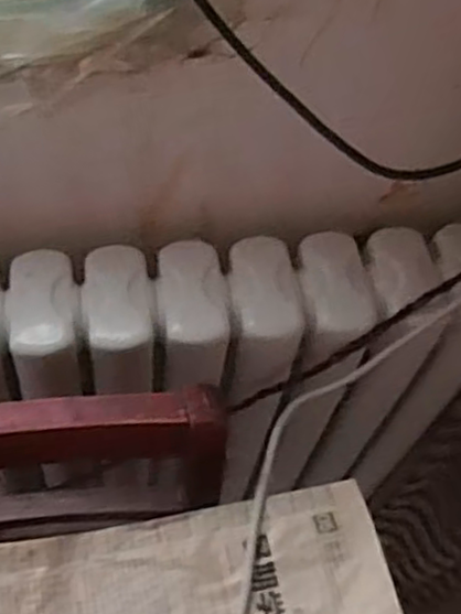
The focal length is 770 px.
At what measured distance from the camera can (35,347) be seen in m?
0.577

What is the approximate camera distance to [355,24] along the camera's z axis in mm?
507

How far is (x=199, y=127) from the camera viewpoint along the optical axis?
565 mm

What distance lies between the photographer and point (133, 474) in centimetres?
83.9

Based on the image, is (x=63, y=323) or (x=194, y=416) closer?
(x=194, y=416)

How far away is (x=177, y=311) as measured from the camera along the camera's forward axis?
0.603 meters

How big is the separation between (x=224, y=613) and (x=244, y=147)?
329 mm

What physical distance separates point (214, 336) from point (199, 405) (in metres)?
0.095

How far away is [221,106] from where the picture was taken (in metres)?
0.542

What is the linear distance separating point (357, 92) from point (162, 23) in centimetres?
14.8

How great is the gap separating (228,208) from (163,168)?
0.072 metres

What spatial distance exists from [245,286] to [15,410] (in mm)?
210

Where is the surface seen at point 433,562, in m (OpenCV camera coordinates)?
(0.272, 0.342, 1.069)

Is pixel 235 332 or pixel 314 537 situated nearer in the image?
pixel 314 537

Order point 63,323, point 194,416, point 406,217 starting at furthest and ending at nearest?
point 406,217, point 63,323, point 194,416

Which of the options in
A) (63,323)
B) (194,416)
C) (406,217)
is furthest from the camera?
(406,217)

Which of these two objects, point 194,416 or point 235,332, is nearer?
point 194,416

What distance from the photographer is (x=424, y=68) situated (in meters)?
0.524

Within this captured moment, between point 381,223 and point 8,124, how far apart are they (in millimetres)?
326

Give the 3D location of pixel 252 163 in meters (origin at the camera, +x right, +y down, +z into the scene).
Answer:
(0.017, -0.113, 0.601)

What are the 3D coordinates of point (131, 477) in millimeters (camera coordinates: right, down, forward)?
(-109, 186, 845)

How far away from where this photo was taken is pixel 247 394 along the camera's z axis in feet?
2.228

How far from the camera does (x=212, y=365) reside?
2.050ft
